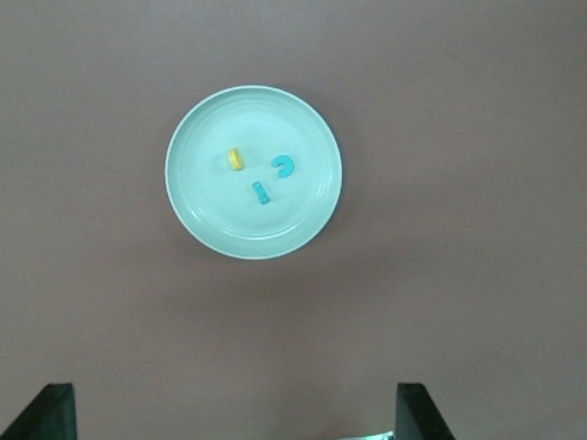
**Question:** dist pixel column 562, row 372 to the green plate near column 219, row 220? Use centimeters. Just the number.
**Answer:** 47.3

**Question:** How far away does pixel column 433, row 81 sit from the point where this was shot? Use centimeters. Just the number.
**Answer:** 60.7

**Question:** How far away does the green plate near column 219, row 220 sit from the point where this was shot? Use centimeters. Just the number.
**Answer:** 63.7

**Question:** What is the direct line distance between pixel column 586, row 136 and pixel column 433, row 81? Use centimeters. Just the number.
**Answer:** 19.0

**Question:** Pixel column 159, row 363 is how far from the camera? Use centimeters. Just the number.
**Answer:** 69.3

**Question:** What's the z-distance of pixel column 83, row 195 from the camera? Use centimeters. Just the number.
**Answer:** 63.2

